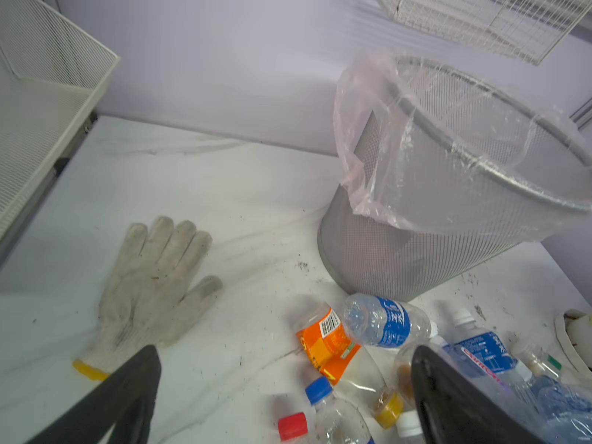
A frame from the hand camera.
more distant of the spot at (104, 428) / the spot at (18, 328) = the spot at (18, 328)
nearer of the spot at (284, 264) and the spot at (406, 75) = the spot at (406, 75)
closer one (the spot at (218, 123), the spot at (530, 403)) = the spot at (530, 403)
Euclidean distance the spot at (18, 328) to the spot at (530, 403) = 68.3cm
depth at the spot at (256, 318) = 36.2cm
